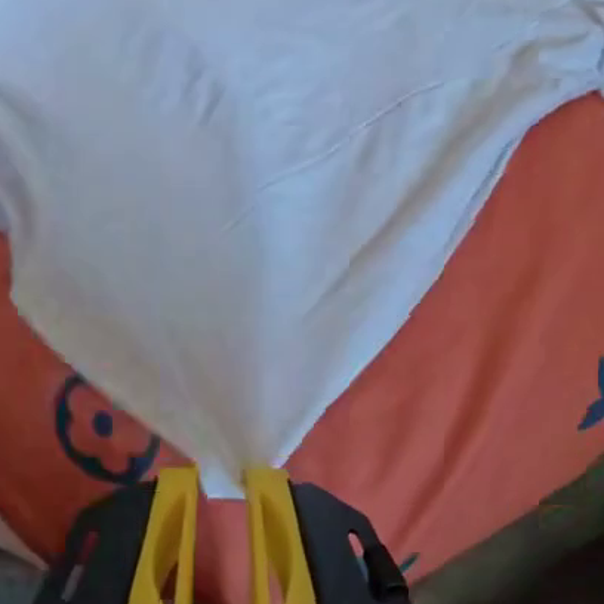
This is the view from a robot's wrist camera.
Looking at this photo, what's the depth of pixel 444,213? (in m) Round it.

0.24 m.

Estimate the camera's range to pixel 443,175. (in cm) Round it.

24 cm.

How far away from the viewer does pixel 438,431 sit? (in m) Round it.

0.22 m.

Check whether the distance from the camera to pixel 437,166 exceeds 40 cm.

No.

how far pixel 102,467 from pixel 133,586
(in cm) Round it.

21 cm.

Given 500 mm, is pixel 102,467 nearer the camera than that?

Yes.

